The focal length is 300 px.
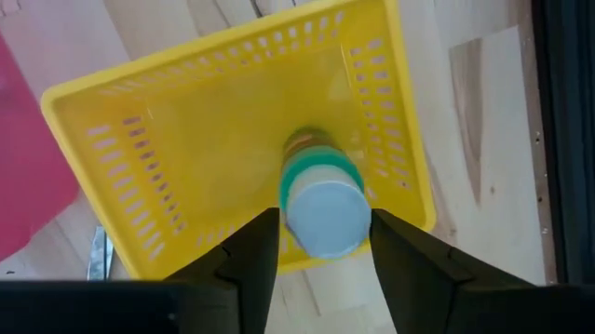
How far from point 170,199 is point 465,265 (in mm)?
171

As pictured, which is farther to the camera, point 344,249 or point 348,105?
point 348,105

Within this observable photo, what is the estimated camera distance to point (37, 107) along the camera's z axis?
0.184 metres

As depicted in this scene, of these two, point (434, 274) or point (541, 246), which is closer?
point (434, 274)

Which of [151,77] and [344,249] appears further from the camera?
[151,77]

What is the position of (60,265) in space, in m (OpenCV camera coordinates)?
(-0.171, 0.071, 0.216)

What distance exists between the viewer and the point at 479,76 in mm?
182

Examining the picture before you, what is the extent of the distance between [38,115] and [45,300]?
0.204 meters

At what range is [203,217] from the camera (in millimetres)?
204

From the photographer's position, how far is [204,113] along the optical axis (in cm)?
18.4

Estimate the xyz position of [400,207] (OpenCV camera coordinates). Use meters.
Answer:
(0.055, 0.021, 0.162)

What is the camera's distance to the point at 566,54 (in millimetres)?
168

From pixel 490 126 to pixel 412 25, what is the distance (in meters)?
0.081

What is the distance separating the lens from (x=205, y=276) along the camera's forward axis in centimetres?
6.0

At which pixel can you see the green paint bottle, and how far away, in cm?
(318, 201), 9.4 cm

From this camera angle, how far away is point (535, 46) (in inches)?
6.96

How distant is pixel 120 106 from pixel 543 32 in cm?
23.8

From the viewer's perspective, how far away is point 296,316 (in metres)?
0.231
